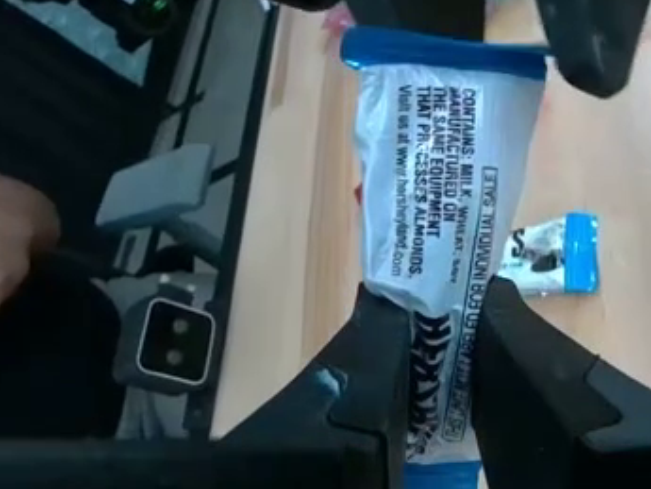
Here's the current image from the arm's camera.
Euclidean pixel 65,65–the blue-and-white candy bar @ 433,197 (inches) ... 99
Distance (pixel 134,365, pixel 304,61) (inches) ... 10
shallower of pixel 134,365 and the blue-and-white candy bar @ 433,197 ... blue-and-white candy bar @ 433,197
